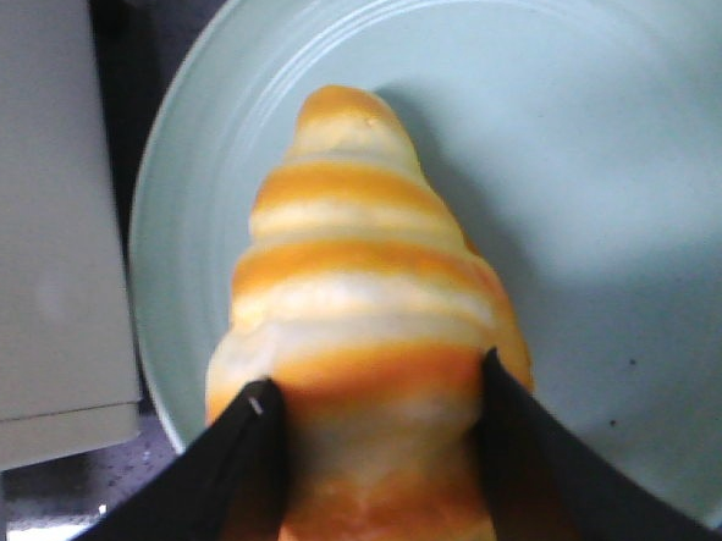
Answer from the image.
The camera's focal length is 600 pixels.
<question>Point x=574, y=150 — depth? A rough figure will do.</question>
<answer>I'd estimate 17 centimetres.</answer>
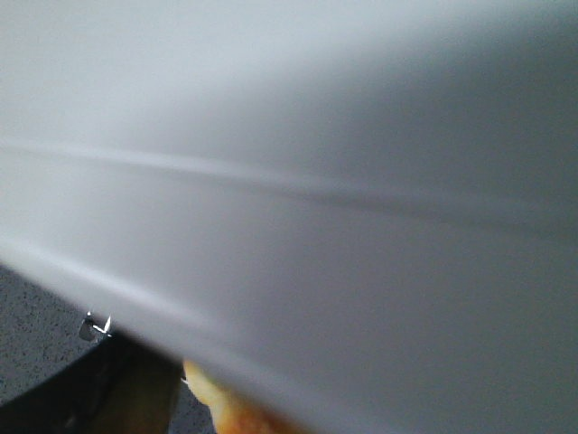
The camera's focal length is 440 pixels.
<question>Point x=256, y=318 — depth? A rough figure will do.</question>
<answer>I'd estimate 16 centimetres.</answer>
